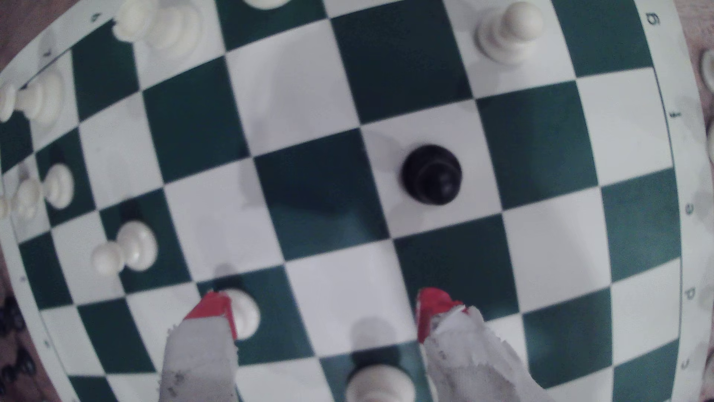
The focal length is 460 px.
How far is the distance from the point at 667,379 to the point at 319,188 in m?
0.17

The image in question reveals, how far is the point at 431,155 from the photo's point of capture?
0.14m

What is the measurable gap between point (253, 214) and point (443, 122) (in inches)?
2.71

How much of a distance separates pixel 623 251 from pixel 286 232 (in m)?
0.12

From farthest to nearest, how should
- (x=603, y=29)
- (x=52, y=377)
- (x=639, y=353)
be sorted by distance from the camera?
(x=52, y=377) → (x=639, y=353) → (x=603, y=29)

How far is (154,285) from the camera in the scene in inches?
6.18

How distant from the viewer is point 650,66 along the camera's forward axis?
13.0 centimetres

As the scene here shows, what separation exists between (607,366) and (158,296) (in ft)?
0.59

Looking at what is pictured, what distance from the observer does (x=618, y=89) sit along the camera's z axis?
0.438ft

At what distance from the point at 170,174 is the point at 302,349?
79 mm

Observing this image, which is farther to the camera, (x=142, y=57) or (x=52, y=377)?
(x=52, y=377)

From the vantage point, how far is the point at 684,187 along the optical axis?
138mm

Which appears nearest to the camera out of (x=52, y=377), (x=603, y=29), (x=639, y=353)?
(x=603, y=29)

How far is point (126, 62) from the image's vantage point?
142mm

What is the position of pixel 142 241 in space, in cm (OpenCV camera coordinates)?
(-8.5, 1.1, 14.8)

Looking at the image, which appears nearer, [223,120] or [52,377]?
[223,120]

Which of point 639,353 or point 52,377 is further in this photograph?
point 52,377

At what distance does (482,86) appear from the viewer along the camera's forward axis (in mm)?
137

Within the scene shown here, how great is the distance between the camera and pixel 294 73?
0.460ft

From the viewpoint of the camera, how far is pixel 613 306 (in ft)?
0.48

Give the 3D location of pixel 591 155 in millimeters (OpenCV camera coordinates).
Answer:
(73, -19, 139)

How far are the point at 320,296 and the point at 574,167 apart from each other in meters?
0.10

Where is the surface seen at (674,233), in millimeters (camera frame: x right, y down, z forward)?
(116, 9, 141)
